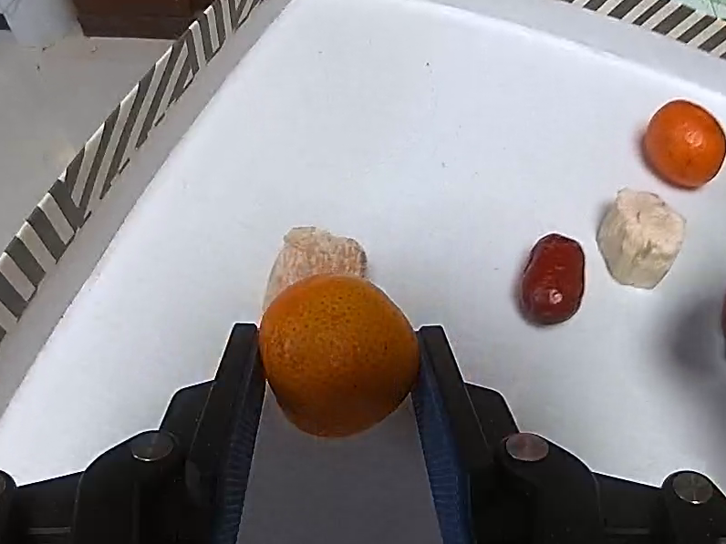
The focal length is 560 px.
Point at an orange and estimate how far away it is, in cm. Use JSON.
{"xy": [339, 355], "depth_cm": 10.0}
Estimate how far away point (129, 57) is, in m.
1.50
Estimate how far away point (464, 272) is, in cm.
16.5
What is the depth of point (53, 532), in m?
0.06
